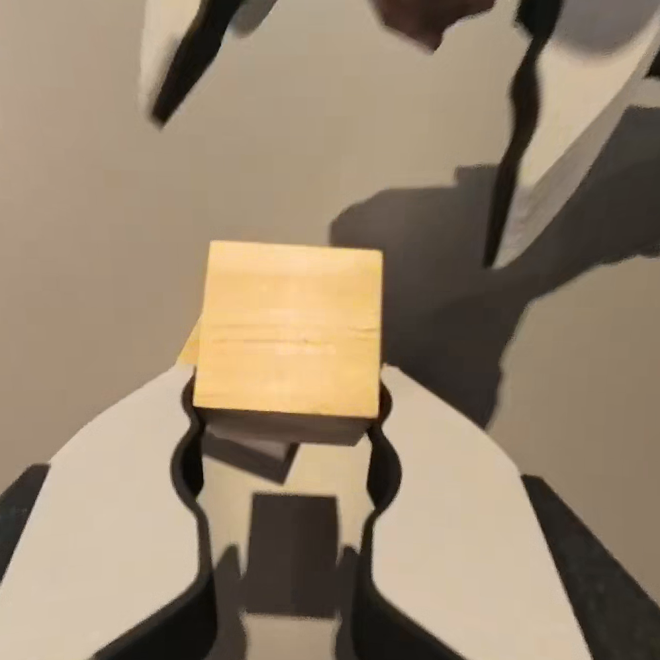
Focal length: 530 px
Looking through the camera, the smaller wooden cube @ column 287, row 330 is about 116 mm away.
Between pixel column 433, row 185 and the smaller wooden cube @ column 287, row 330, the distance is 243 mm.
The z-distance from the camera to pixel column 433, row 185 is 335 mm.
